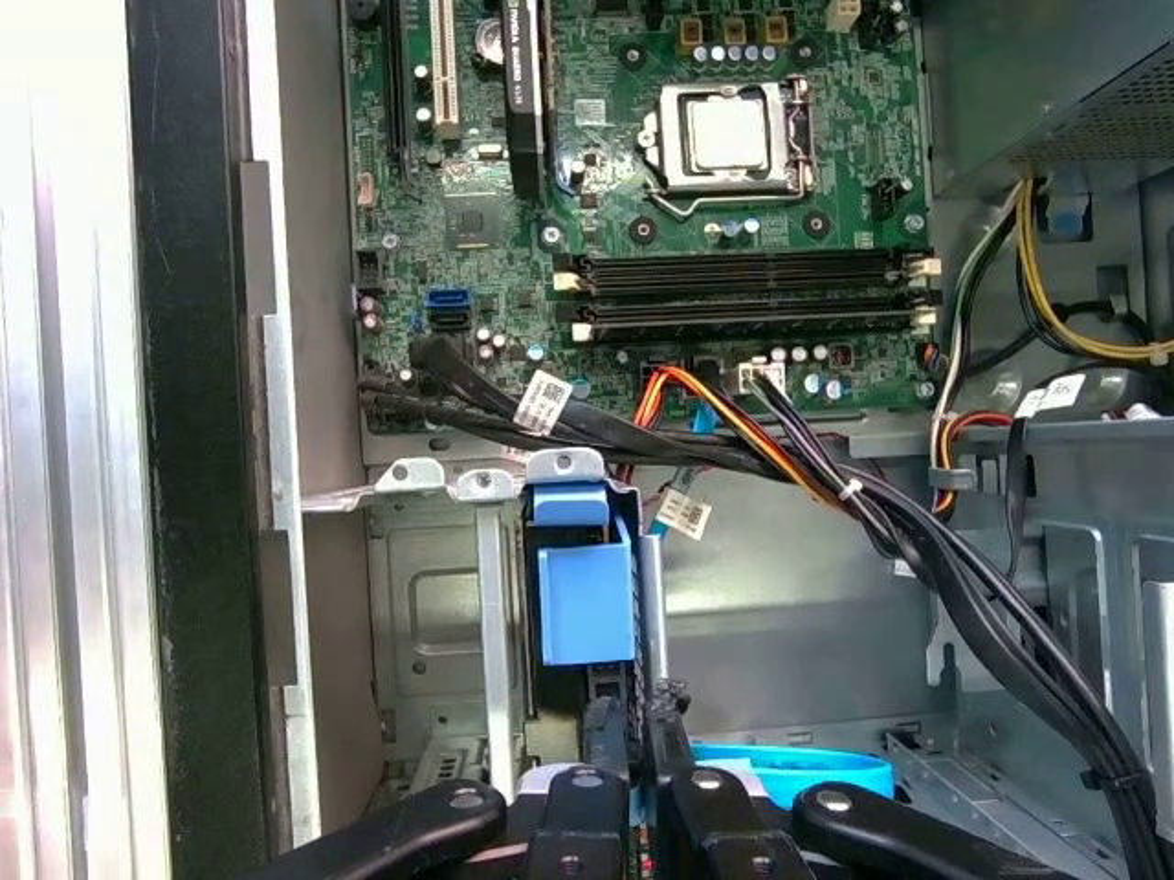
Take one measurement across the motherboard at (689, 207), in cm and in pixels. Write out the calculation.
Physical size ≈ 24.3 cm
Edge pixels: (354, 207), (925, 207)
Apparent size = 925 − 354 = 571 px
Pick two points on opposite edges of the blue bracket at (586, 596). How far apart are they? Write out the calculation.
Physical size ≈ 4.0 cm
Edge pixels: (580, 485), (591, 662)
Apparent size = √((591 − 580)² + (662 − 485)²) = 177 px
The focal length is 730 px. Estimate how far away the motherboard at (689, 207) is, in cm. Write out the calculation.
Distance = focal length × physical size ÷ apparent size = 730 × 24.3 ÷ 571 = 31.1 cm
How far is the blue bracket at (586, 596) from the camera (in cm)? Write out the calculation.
Distance = focal length × physical size ÷ apparent size = 730 × 4.0 ÷ 177 = 16.5 cm
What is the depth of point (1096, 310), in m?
0.327
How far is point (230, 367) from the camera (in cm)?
14.1
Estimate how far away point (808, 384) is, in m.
0.301
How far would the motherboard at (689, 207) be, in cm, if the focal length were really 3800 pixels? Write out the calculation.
Distance = focal length × physical size ÷ apparent size = 3800 × 24.3 ÷ 571 = 161.7 cm
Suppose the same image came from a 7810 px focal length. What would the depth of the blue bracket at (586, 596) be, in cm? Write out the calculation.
Distance = focal length × physical size ÷ apparent size = 7810 × 4.0 ÷ 177 = 176.5 cm
